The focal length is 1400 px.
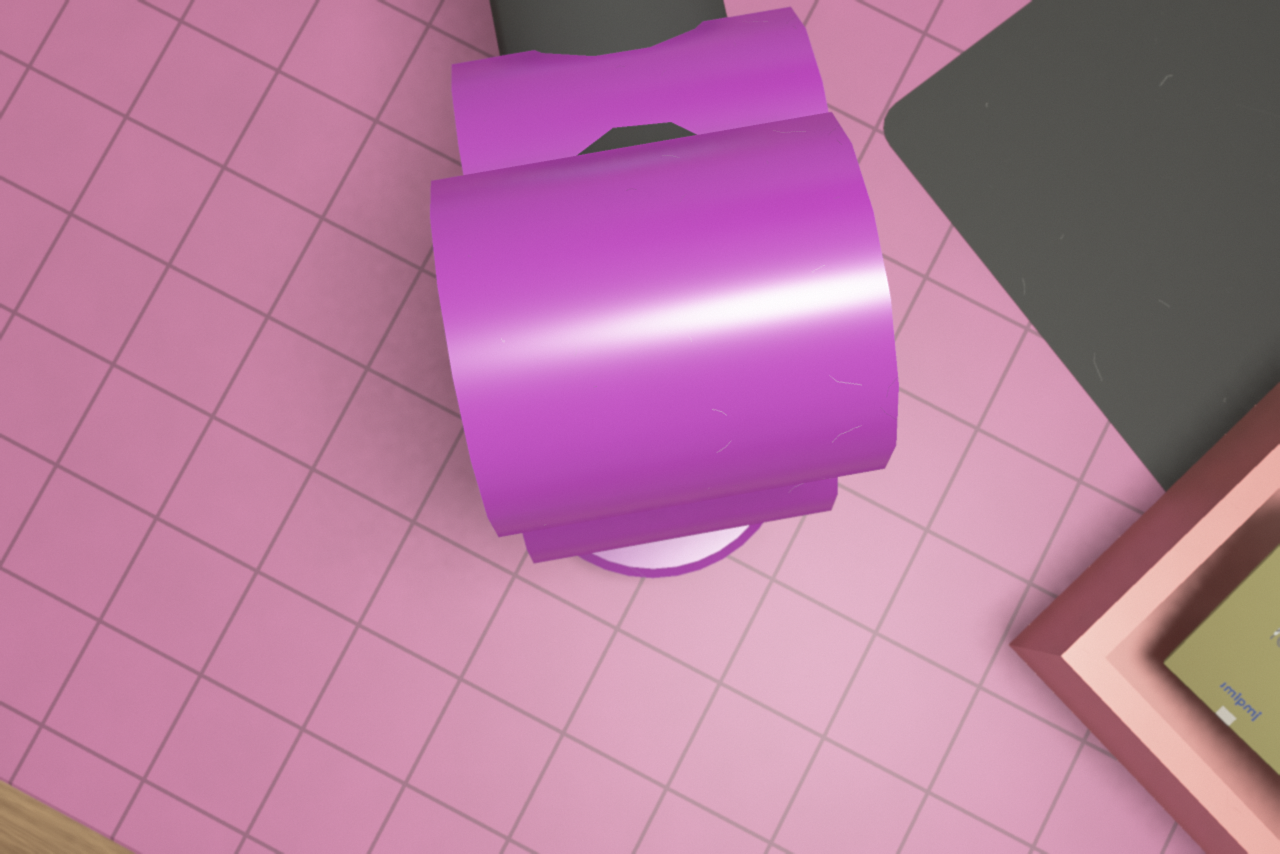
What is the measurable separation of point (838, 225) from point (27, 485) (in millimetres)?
439

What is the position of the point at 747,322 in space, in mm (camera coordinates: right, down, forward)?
(23, -22, 297)

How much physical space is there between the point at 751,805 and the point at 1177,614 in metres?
0.199

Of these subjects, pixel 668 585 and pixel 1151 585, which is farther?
pixel 668 585

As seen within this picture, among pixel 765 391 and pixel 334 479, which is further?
pixel 334 479

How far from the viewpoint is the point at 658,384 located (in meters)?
0.300

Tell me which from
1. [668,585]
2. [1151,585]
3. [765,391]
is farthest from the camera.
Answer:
[668,585]

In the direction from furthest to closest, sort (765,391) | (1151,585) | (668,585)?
(668,585) → (1151,585) → (765,391)

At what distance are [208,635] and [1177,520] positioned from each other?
0.403 metres

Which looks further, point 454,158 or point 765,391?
point 454,158

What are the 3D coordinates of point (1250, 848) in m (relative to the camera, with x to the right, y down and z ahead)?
(0.226, 0.156, 0.518)

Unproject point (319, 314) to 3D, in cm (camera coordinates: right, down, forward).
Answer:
(-14.0, -4.9, 61.2)

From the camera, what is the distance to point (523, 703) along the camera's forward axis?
596 mm

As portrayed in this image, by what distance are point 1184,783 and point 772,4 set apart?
1.206 feet

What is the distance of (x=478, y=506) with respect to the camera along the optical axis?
0.605m

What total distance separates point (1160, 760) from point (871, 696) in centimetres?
12.2

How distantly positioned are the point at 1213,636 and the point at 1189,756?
0.187 feet

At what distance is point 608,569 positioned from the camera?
57.1 centimetres

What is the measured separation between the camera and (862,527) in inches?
23.79

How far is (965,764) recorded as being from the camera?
0.595 metres

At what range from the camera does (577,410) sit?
30.0cm

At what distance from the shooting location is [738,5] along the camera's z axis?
62.7 centimetres

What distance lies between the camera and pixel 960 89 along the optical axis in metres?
0.623
